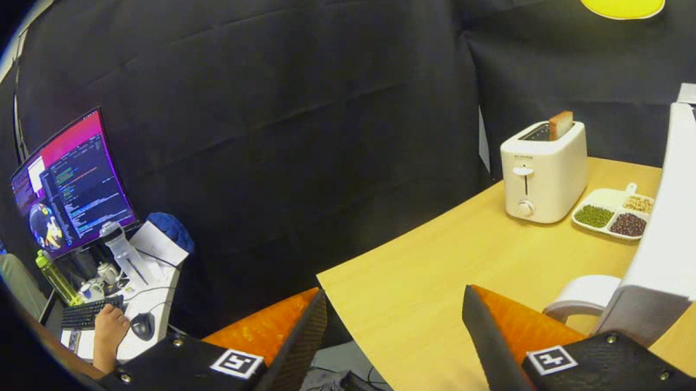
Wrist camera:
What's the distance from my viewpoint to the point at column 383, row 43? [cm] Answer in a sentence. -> The range from the camera to the point at column 383, row 43 is 74.2 centimetres.
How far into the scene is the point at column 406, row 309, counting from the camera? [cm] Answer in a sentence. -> Measured from the camera, the point at column 406, row 309 is 36.7 centimetres away.
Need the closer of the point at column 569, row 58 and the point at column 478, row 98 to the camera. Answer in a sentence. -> Of the point at column 569, row 58 and the point at column 478, row 98, the one in front from the camera's view is the point at column 569, row 58.
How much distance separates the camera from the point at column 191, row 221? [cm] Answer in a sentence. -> The point at column 191, row 221 appears at a camera distance of 72.6 centimetres.
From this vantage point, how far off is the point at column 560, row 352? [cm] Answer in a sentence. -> The point at column 560, row 352 appears at a camera distance of 5.9 centimetres.
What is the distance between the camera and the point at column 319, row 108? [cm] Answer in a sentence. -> Seen from the camera, the point at column 319, row 108 lies at a depth of 74.8 centimetres.
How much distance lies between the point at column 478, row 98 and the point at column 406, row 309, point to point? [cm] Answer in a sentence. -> A straight line from the point at column 478, row 98 to the point at column 406, row 309 would be 93.4 centimetres long.
